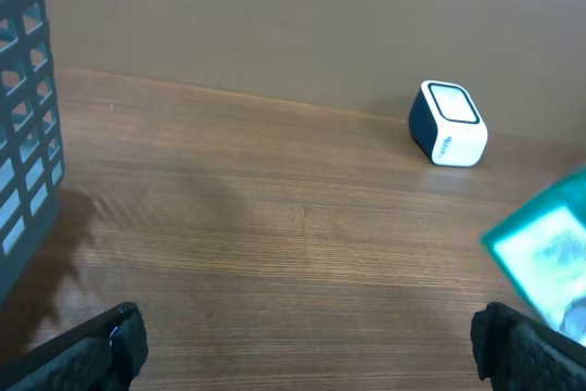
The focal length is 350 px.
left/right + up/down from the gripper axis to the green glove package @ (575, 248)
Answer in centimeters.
Right by 17.0 centimeters / down by 5.7 centimeters

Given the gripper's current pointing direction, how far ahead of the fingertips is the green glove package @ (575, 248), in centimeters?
Approximately 11.8 centimeters

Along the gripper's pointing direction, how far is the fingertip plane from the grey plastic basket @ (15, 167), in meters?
Approximately 0.144 meters

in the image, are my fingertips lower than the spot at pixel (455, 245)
Yes

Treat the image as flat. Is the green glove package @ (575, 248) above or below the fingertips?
Above

